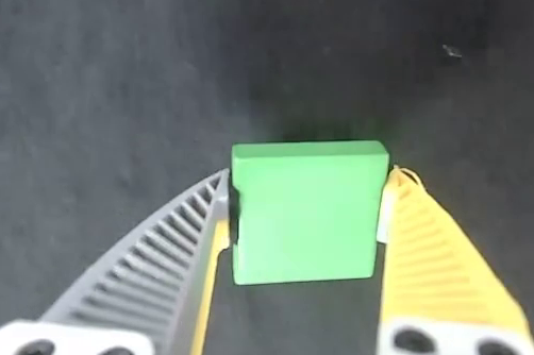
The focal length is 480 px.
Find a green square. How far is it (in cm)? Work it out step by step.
Location: (310, 196)
Endpoints: (240, 213), (378, 212)
Size in the image = sqrt((378 - 240)^2 + (213 - 212)^2) = 138 px
Actual size ≈ 3.5 cm
Depth = focal length * actual size / size in the image = 480 * 3.5 / 138 = 12.2 cm
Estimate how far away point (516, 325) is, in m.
0.079
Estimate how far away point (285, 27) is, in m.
0.122
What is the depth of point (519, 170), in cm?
15.3
